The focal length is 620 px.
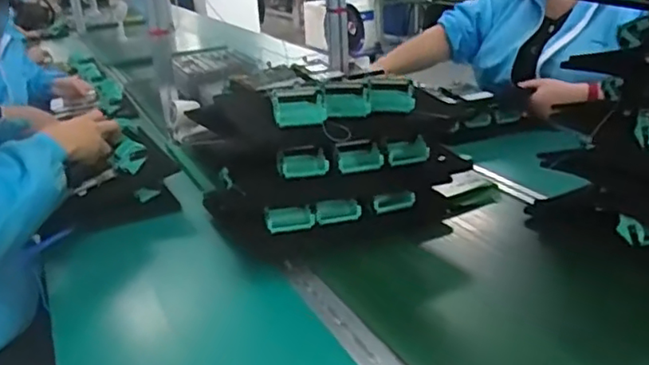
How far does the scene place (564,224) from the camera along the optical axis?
96.9cm

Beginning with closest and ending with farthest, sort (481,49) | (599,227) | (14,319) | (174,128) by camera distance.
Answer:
1. (599,227)
2. (14,319)
3. (174,128)
4. (481,49)

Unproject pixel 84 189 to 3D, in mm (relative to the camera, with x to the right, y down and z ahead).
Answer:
(-440, 12, 1127)

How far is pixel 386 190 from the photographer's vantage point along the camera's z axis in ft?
3.229

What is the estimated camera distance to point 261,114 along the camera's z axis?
1045mm

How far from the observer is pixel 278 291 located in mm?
881

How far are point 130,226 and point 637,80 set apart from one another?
2.831 feet

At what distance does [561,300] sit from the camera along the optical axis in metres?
0.842

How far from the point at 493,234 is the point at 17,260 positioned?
0.749m

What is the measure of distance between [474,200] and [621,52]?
1.075ft

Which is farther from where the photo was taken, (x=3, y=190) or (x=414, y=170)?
(x=414, y=170)

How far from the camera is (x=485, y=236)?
0.989 m

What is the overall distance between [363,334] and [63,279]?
0.499 metres

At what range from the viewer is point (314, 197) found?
956mm

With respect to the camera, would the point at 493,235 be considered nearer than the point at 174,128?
Yes

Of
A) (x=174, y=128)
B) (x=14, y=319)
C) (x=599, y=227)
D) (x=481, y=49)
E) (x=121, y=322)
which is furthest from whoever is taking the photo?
(x=481, y=49)

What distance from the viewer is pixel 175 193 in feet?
3.695

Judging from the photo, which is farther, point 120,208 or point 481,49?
point 481,49

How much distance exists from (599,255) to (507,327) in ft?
0.631

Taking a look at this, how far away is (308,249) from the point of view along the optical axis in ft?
3.103

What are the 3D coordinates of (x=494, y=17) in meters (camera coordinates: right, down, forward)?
(0.448, -0.433, 1.620)

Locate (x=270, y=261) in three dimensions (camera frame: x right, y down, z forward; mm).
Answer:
(-83, 123, 951)

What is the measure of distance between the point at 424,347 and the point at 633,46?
1.728 feet
